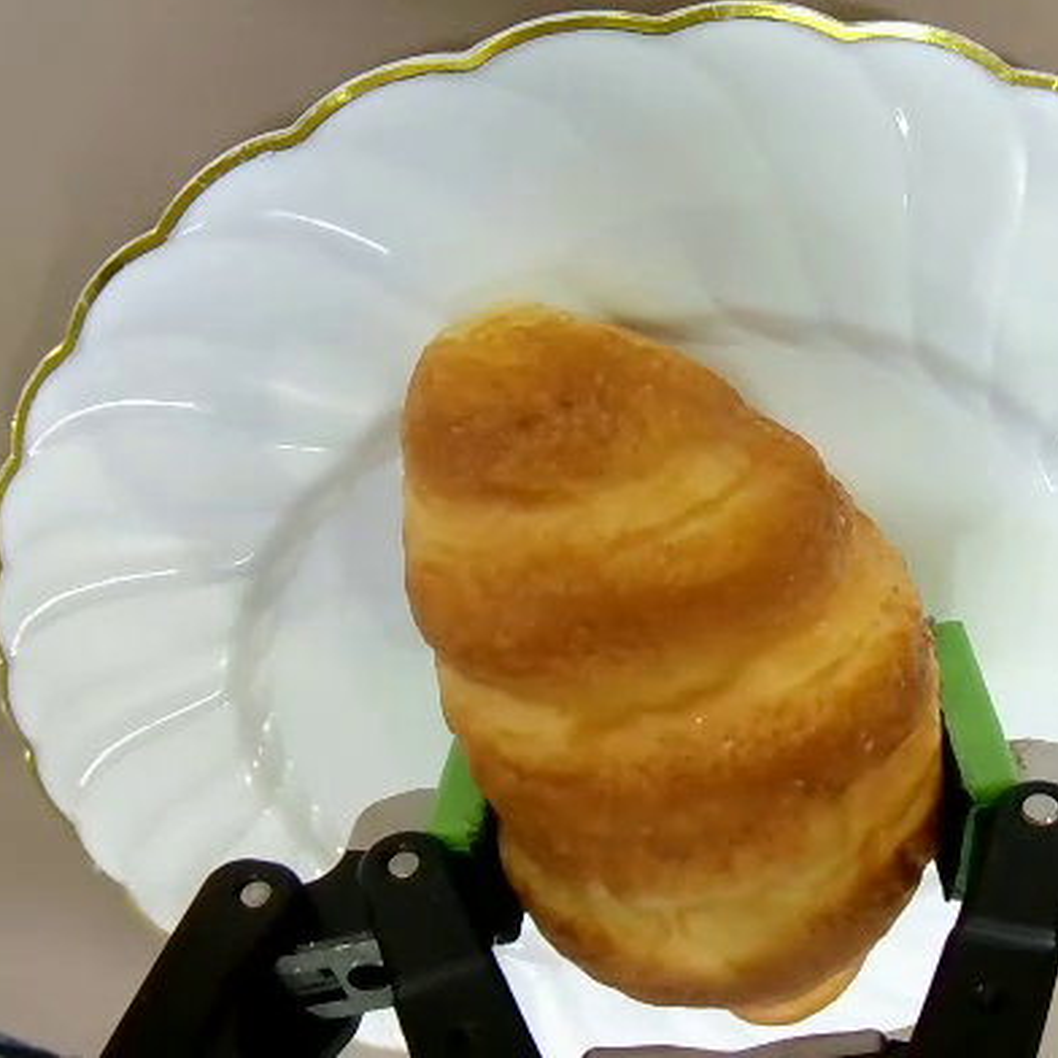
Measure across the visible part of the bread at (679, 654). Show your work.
Real span ≈ 5.6 cm
Edge pixels: (449, 726), (914, 583)
Span in pixels = sqrt((914 - 449)^2 + (726 - 583)^2) = 486 px
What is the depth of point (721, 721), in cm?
9.6
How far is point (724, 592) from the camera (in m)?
0.096
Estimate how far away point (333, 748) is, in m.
0.147
